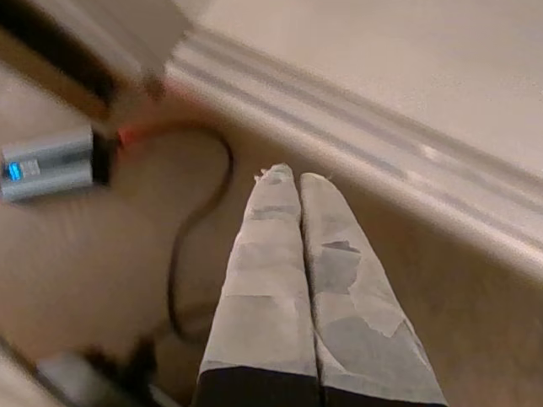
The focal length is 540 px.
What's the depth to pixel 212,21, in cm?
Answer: I'd estimate 89.9 cm.
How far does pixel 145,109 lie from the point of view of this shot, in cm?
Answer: Roughly 99.3 cm from the viewpoint.
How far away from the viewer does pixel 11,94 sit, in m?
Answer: Roughly 1.097 m.
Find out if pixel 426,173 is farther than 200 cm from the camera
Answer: no
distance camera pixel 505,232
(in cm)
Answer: Roughly 69.8 cm from the viewpoint.
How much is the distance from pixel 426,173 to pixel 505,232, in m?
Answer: approx 0.126 m
